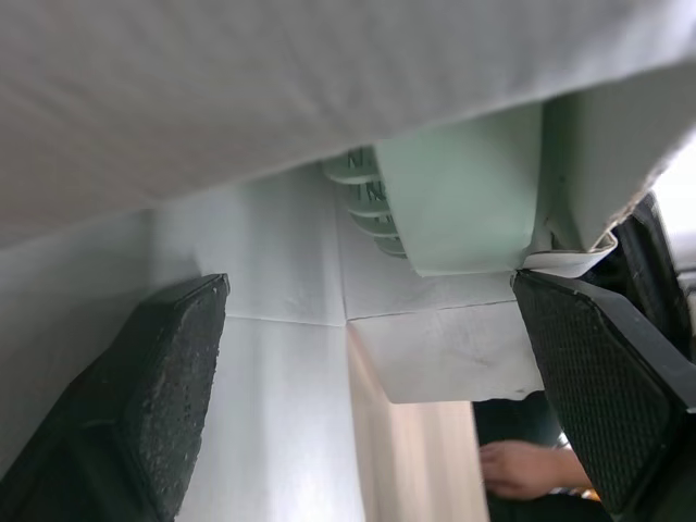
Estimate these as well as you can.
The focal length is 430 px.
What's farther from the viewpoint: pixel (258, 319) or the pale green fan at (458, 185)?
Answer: Farther: pixel (258, 319)
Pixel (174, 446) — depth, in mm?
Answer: Depth: 68 mm.
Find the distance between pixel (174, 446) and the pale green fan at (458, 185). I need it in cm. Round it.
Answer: About 6 cm, straight-line.
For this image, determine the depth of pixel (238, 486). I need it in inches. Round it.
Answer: It's roughly 4 in from the lens.
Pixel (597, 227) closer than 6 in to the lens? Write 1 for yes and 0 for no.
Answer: 1
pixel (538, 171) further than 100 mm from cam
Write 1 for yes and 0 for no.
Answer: 0
